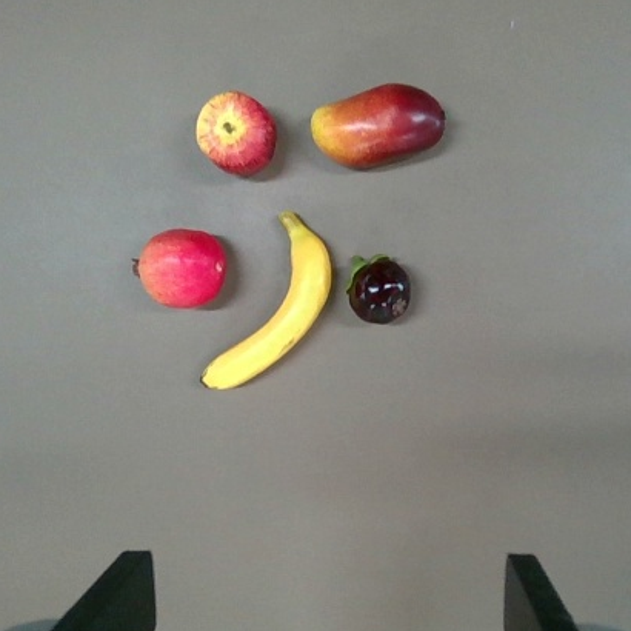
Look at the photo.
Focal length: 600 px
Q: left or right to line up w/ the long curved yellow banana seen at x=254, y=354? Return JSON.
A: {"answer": "left"}
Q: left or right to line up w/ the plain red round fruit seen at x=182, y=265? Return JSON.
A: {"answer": "left"}
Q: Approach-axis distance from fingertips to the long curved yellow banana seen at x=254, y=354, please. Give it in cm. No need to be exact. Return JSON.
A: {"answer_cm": 42}
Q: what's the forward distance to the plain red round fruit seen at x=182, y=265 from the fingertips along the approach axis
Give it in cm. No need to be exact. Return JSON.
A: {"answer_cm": 38}
